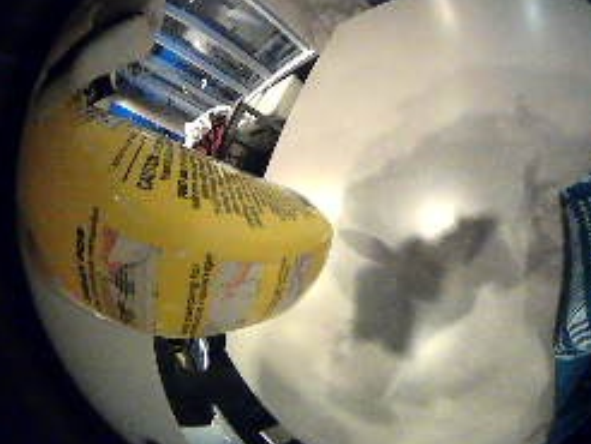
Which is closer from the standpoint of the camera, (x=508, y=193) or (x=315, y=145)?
(x=508, y=193)

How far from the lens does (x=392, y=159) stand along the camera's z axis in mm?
162

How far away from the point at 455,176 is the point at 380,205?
0.076 metres

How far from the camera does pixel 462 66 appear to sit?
0.320ft

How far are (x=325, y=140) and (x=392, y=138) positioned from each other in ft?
0.372

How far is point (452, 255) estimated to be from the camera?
10.5cm

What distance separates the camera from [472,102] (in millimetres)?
95

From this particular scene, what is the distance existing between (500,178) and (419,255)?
0.313 feet

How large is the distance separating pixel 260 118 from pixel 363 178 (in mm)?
1309

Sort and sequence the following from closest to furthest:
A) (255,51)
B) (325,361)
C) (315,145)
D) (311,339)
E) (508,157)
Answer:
1. (508,157)
2. (325,361)
3. (311,339)
4. (315,145)
5. (255,51)

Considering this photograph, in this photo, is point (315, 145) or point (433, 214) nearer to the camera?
point (433, 214)

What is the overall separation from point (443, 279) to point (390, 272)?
1.83 inches

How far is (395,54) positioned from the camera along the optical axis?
178 millimetres

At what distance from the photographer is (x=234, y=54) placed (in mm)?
2000

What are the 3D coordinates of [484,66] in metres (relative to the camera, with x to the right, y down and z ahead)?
(0.197, -0.171, 0.075)

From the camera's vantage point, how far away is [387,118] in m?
0.175

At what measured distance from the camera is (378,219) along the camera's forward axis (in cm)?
16.4

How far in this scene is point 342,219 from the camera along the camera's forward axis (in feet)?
0.654

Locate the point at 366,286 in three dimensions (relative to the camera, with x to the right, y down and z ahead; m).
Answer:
(0.064, 0.064, 0.160)

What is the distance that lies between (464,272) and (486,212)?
0.165 feet

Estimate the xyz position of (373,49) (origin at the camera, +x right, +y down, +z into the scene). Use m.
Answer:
(0.125, -0.320, 0.219)

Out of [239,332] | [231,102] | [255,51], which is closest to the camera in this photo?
[239,332]

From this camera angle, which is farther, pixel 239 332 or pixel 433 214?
pixel 239 332
